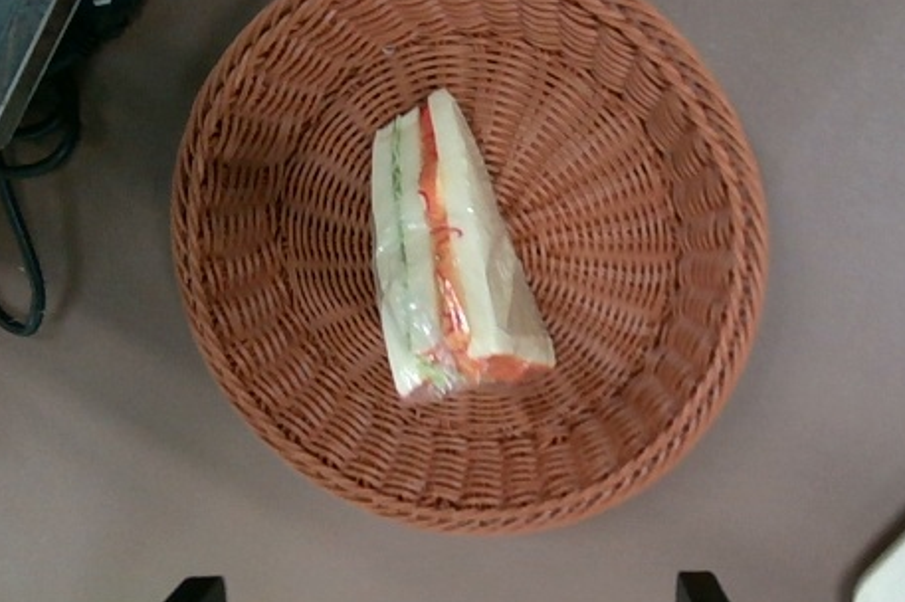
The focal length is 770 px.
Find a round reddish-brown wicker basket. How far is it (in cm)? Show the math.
Location: (622, 169)
Edge pixels: (175, 234), (765, 234)
Span in the image = 765 - 175 = 590 px
Real span: about 29.1 cm
Distance = focal length * real span / span in the image = 770 * 29.1 / 590 = 38.0 cm
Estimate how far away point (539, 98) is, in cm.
38.7
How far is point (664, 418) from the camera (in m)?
0.394
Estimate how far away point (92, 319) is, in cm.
46.7
